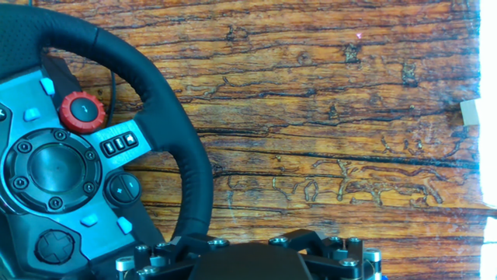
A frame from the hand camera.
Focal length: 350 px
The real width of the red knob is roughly 1.4 in.
